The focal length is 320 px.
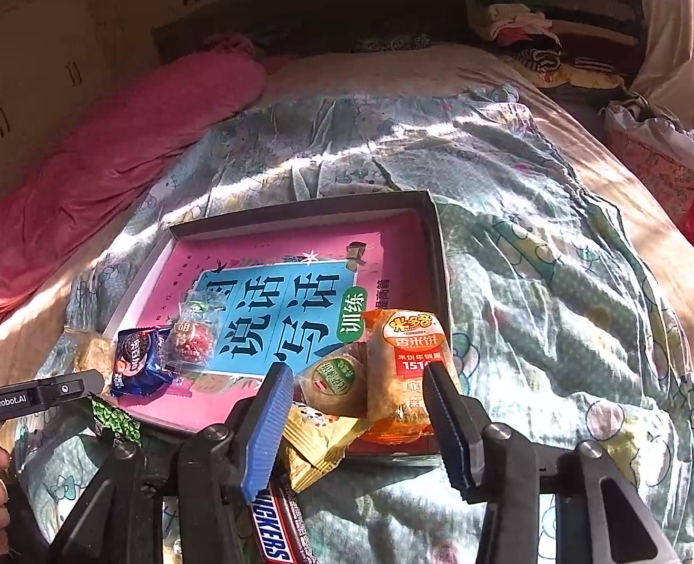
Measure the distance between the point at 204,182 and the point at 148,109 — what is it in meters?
0.384

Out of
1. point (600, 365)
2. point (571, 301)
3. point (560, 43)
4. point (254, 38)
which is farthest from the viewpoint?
point (254, 38)

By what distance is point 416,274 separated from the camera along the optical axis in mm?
247

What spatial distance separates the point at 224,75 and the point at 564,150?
34.79 inches

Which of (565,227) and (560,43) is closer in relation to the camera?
(565,227)

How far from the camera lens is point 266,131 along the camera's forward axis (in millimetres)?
546

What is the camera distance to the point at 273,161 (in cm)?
46.0

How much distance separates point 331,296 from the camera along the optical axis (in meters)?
0.254

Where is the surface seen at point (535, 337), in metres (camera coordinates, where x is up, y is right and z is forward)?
(-0.037, 0.127, 0.189)

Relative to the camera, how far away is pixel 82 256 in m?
0.450

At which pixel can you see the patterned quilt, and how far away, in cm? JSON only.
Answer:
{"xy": [547, 260], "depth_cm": 21.7}

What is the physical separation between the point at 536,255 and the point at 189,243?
14.12 inches

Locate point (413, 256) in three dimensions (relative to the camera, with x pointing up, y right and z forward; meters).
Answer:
(0.021, 0.054, 0.260)

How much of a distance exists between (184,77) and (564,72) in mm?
1443

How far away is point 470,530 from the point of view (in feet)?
0.400

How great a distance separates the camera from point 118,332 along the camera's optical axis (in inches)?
9.85

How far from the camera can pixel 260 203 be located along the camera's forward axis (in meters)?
0.391

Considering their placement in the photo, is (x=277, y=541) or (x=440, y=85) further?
(x=440, y=85)

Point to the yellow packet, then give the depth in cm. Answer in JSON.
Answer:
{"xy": [319, 435], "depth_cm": 12.0}
